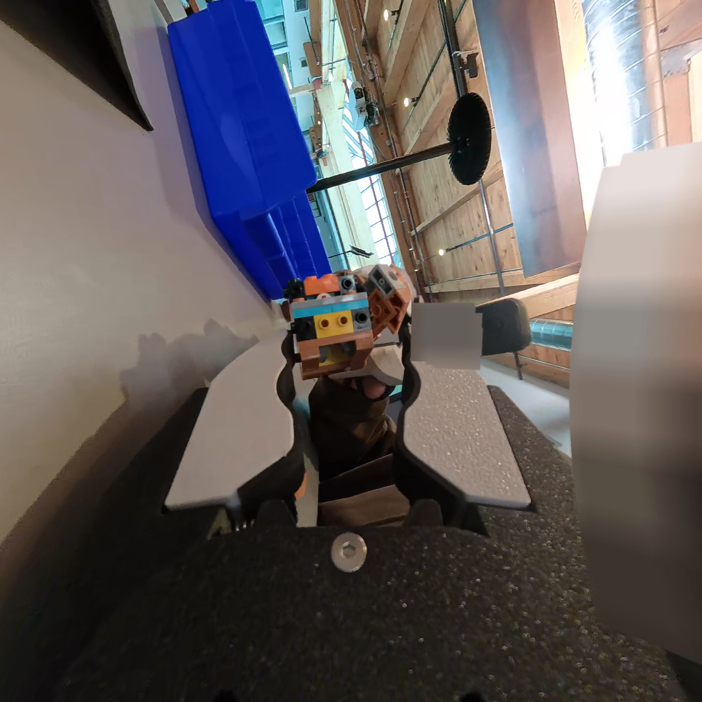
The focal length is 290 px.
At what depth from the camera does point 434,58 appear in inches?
160.28

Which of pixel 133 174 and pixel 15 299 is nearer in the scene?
pixel 15 299

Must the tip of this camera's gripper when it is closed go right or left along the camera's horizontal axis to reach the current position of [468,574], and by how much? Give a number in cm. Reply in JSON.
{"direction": "right", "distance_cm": 1.9}

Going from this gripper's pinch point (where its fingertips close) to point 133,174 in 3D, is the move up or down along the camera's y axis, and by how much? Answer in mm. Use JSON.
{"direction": "up", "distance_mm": 83}

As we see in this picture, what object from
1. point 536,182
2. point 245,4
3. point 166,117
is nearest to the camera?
point 166,117

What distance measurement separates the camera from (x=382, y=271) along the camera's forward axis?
5.43 inches

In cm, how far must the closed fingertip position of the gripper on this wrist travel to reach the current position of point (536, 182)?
257.8

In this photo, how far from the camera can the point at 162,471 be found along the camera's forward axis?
0.221ft

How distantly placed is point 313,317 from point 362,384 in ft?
0.328

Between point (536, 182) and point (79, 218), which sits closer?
point (79, 218)

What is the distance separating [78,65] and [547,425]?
3.393 m

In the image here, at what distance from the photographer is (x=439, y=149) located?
5.064 ft

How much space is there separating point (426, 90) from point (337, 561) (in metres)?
6.019

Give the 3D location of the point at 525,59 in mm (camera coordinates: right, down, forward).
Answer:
(1135, -1892, 1911)

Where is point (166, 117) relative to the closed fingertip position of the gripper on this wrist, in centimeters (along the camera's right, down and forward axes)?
(-14.8, -17.9, 9.4)

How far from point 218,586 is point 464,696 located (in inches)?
1.44

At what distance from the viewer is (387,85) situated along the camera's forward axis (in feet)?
16.262

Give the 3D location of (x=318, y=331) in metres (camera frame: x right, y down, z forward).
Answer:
(-0.014, -0.008, 0.128)

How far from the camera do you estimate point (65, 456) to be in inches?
2.95

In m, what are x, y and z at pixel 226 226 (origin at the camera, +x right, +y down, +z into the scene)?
(-0.117, -0.117, 0.278)

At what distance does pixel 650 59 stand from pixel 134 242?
237.2cm

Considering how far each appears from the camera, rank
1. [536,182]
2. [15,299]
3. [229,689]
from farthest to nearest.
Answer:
1. [536,182]
2. [15,299]
3. [229,689]

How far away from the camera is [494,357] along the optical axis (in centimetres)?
443.9

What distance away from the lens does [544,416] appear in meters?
2.896

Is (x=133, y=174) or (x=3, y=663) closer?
(x=3, y=663)

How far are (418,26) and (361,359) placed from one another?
612.4 centimetres

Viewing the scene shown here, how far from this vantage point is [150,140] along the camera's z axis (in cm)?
19.1
